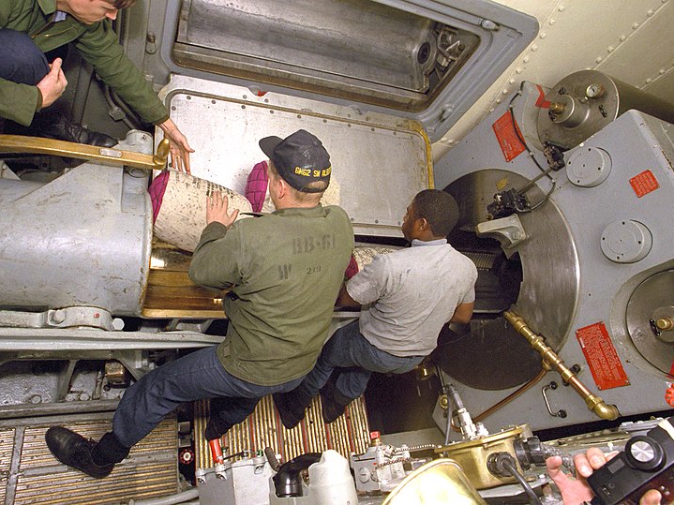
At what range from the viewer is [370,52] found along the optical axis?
2.54 metres

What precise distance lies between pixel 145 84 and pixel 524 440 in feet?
6.49

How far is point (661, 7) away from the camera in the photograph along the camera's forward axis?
6.87ft

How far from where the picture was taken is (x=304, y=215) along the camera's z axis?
1.64m

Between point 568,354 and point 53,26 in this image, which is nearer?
point 53,26

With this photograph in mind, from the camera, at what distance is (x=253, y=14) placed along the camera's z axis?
227cm

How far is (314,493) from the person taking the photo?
3.79 ft

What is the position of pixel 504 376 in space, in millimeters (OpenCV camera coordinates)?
(882, 650, 2352)

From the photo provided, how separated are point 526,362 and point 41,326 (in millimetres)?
2075

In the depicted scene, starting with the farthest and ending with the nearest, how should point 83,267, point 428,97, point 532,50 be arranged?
point 428,97 > point 532,50 > point 83,267

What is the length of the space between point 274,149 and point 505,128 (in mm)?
1381

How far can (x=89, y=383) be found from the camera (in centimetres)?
226

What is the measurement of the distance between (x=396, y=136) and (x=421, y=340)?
1.29 m

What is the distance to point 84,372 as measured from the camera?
227 cm

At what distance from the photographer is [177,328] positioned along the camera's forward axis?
1.94 m

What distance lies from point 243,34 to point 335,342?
164 cm

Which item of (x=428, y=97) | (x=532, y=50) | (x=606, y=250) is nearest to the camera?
(x=606, y=250)

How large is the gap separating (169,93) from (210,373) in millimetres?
1363

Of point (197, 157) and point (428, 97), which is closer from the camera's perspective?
point (197, 157)

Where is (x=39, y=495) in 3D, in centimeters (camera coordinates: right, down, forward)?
(-126, 103, 194)

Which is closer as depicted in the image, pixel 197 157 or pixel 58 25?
pixel 58 25

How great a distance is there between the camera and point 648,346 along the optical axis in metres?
1.82

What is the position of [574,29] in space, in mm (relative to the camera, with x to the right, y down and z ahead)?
(1146, -1078, 2157)
